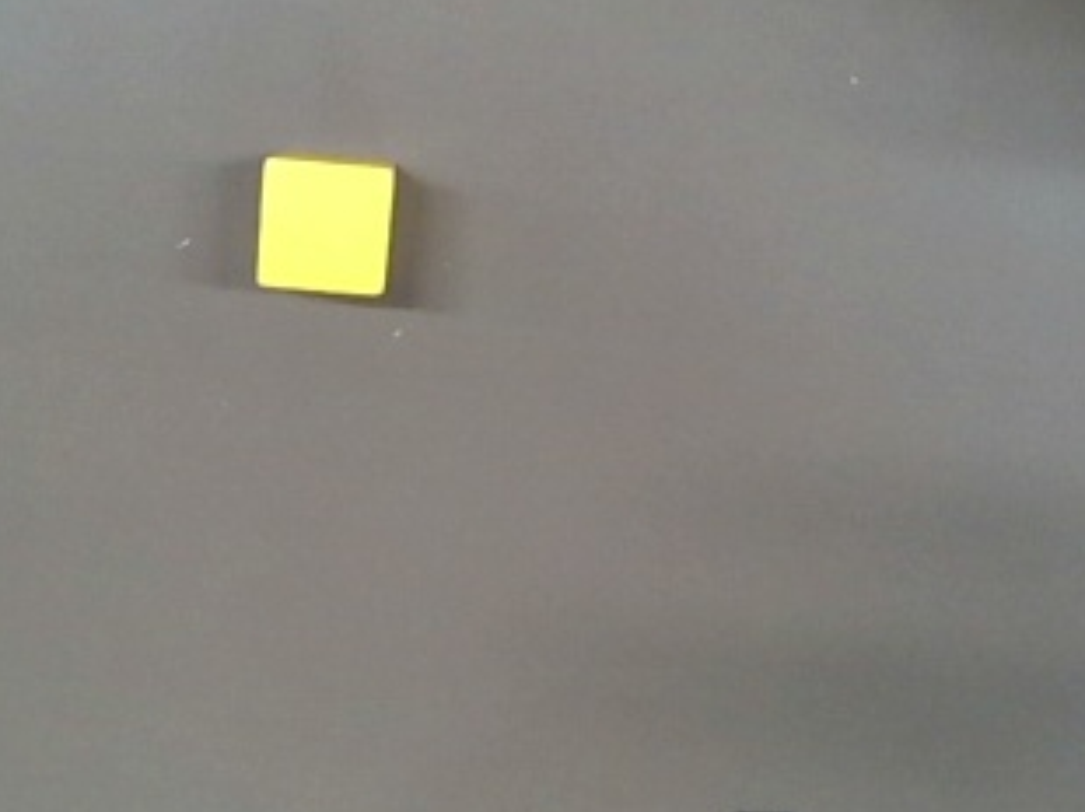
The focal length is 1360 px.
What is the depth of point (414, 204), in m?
0.563
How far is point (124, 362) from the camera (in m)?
0.578
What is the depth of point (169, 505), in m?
0.589
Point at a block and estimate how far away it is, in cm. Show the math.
Pixel: (330, 208)
Endpoints: (320, 291), (330, 158)
Span in pixels = √((330 − 320)² + (291 − 158)²) = 133 px
Physical span ≈ 5.1 cm
Distance from the camera = focal length × physical span / span in pixels = 1360 × 5.1 / 133 = 52.2 cm
